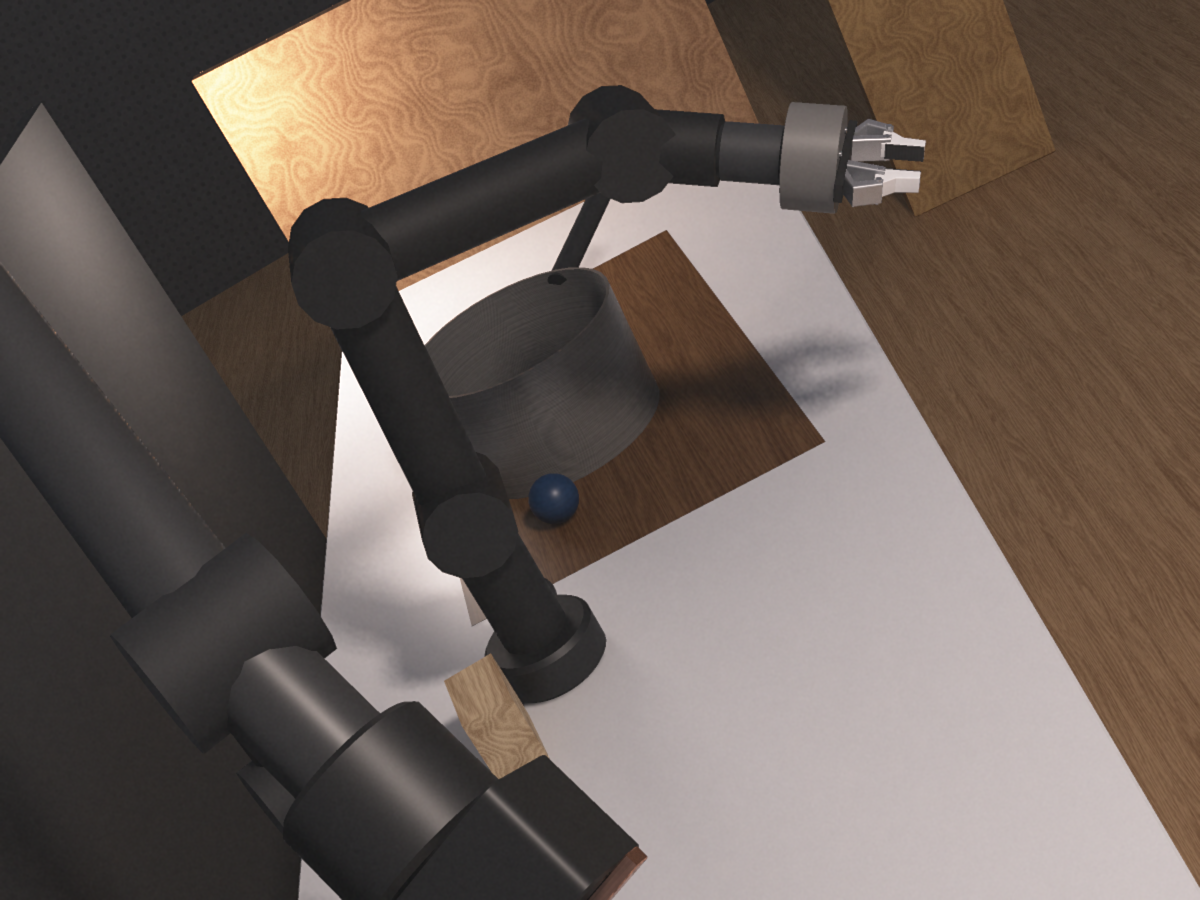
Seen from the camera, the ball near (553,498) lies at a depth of 143 centimeters.
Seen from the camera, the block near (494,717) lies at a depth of 117 centimeters.
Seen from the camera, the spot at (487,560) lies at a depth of 120 centimeters.
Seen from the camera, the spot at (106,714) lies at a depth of 145 centimeters.
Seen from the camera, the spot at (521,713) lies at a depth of 118 centimeters.
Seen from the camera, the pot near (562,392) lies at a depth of 147 centimeters.
